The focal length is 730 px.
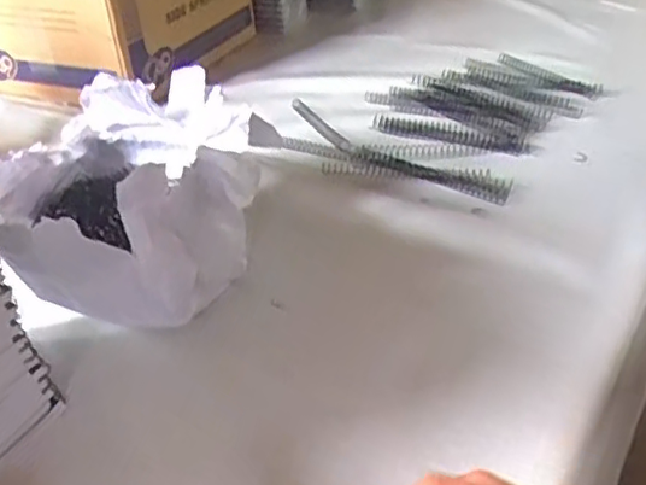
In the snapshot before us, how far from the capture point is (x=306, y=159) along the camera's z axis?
2.466 feet

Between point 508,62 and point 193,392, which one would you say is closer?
point 193,392

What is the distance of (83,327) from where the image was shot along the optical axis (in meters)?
0.56

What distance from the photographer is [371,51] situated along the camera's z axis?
97.5cm

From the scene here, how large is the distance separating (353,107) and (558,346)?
43.8 centimetres

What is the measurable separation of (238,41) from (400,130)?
13.89 inches

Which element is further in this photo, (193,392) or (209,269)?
(209,269)

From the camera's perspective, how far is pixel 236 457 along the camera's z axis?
1.456 ft

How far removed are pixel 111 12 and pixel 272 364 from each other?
0.49 meters

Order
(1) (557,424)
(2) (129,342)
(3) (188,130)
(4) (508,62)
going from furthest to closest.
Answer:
(4) (508,62), (3) (188,130), (2) (129,342), (1) (557,424)

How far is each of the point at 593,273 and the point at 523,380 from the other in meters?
0.16

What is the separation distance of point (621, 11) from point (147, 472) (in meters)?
0.94

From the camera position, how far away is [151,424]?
0.47 metres

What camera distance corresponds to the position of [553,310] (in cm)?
54.2

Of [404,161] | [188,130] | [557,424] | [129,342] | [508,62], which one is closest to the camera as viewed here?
[557,424]

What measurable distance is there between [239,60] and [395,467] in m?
0.74

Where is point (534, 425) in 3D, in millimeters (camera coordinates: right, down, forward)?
(129, 112, 453)

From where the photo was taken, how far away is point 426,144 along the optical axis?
29.50 inches

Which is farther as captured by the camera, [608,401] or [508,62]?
[508,62]

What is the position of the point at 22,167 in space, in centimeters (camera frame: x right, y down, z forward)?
(-24.5, -6.1, 58.8)

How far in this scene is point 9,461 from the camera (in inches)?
17.93

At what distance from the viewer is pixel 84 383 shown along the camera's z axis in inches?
20.20

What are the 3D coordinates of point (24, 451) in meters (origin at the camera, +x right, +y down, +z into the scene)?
(-0.190, 0.133, 0.461)
